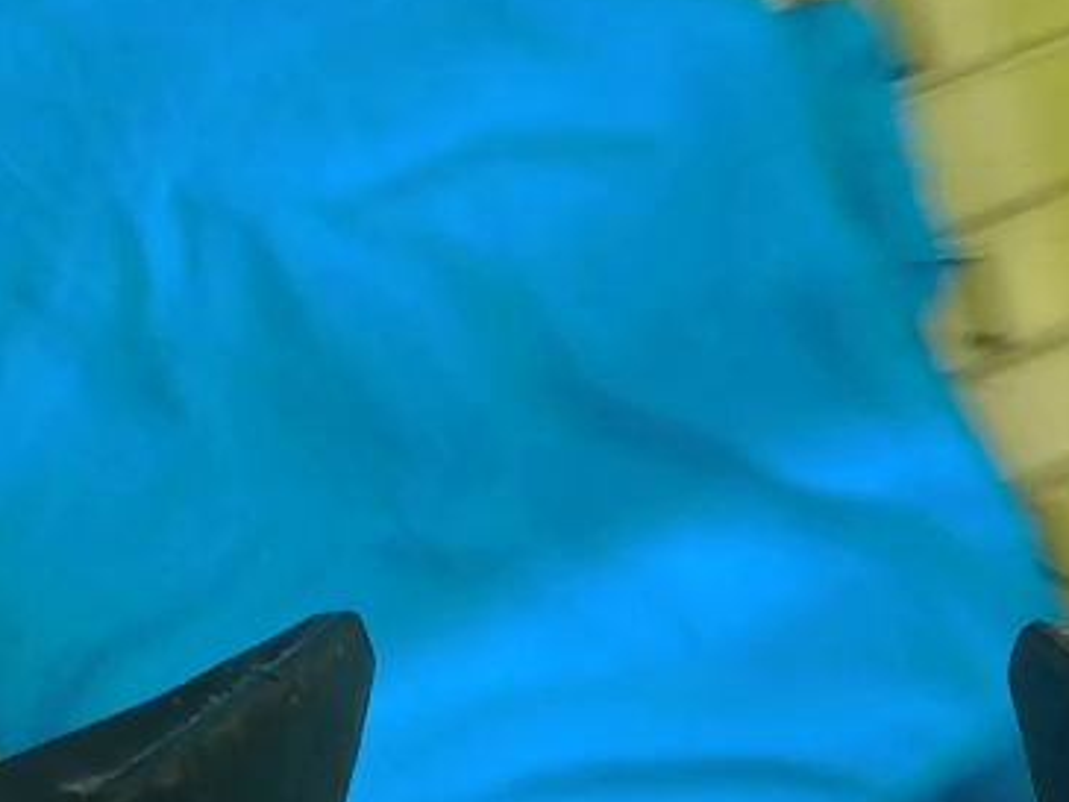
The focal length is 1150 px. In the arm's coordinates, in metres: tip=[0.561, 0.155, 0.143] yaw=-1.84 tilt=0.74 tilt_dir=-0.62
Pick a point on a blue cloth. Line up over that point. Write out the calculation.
Blue cloth: at (345, 210)
Going straight down, the gripper lands at: (568, 530)
Gap right in the picture ≈ -0.041 m
Gap up in the picture ≈ 0.061 m
Picture right, in the arm's axes = (cos(yaw), sin(yaw)) = (cos(-1.84), sin(-1.84)) = (-0.266, -0.964)
Picture up, in the arm's axes = (-sin(yaw), cos(yaw)) = (0.964, -0.266)
Move = gap right × picture right + gap up × picture up = -0.041 × (-0.266, -0.964) + 0.061 × (0.964, -0.266) = (0.070, 0.023) m
New position = tip + move = (0.561, 0.155) + (0.070, 0.023) = (0.631, 0.178) m
Length of the move = √(0.070² + 0.023²) = 0.074 m
Lined up before the move (within 0.02 m)? 0.074 ≥ 0.02, so no
